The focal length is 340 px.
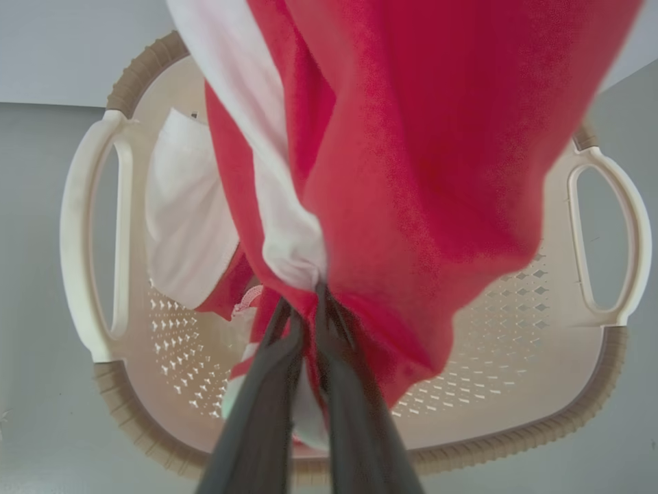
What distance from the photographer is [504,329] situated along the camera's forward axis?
0.224m

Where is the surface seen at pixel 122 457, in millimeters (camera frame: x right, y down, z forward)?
(-171, 174, 254)

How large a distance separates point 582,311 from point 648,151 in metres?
0.463

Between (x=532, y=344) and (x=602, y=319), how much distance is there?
3.9cm

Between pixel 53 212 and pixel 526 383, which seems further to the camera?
pixel 53 212

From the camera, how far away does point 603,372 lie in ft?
0.565

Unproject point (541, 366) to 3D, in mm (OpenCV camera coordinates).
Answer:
(125, 70, 196)

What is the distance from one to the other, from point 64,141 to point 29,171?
0.126 ft

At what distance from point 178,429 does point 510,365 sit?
193mm

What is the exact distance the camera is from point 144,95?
156mm

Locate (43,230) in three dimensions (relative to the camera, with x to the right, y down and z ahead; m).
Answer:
(-0.242, -0.014, 0.266)

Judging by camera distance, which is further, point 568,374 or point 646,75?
point 646,75

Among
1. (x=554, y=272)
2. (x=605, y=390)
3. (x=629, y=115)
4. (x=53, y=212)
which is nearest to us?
(x=605, y=390)

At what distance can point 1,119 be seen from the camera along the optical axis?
0.882ft

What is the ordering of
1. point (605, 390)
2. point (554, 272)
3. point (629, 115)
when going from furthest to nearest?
point (629, 115) > point (554, 272) > point (605, 390)

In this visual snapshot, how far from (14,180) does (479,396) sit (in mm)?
392

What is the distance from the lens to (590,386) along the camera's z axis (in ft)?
0.562

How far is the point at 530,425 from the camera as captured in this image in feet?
0.543

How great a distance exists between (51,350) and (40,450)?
79mm

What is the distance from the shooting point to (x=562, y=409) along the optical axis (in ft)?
0.555

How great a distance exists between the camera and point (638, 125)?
490mm

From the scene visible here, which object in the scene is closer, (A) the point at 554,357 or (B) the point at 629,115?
(A) the point at 554,357

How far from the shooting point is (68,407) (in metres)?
0.249
